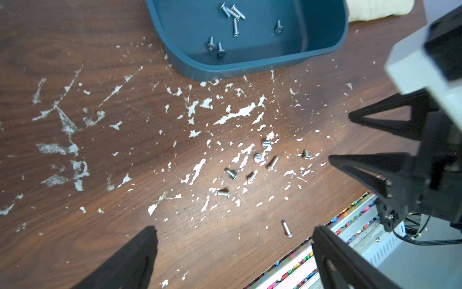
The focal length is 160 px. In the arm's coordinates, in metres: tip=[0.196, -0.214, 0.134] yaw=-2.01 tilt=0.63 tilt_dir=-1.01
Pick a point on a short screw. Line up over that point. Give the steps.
Short screw: pixel (233, 175)
Where the gripper would land: (198, 189)
Offset right in the image ≈ 0.046 m
Offset up in the image ≈ 0.015 m
Image right, in the arm's axes = (cos(yaw), sin(yaw)) = (cos(-2.01), sin(-2.01)) = (-0.425, -0.905)
Image up, in the arm's axes = (-sin(yaw), cos(yaw)) = (0.905, -0.425)
Move = offset right × image right + offset up × image up = 0.046 × (-0.425, -0.905) + 0.015 × (0.905, -0.425) = (-0.006, -0.048) m
New position = tip + move = (0.196, -0.214) + (-0.006, -0.048) = (0.190, -0.262) m
Distance to move = √((-0.006)² + (-0.048)²) = 0.048 m
Already lined up (within 0.02 m)? 0.048 ≥ 0.02, so no
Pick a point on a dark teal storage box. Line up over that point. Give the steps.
Dark teal storage box: pixel (188, 21)
Where the gripper would land: (198, 189)
Offset right in the image ≈ -0.015 m
Offset up in the image ≈ 0.199 m
Image right, in the arm's axes = (cos(yaw), sin(yaw)) = (cos(-2.01), sin(-2.01)) = (-0.425, -0.905)
Image up, in the arm's axes = (-sin(yaw), cos(yaw)) = (0.905, -0.425)
Move = offset right × image right + offset up × image up = -0.015 × (-0.425, -0.905) + 0.199 × (0.905, -0.425) = (0.186, -0.071) m
New position = tip + move = (0.196, -0.214) + (0.186, -0.071) = (0.382, -0.285) m
Distance to move = √(0.186² + (-0.071)²) = 0.199 m
Already lined up (within 0.02 m)? 0.199 ≥ 0.02, so no
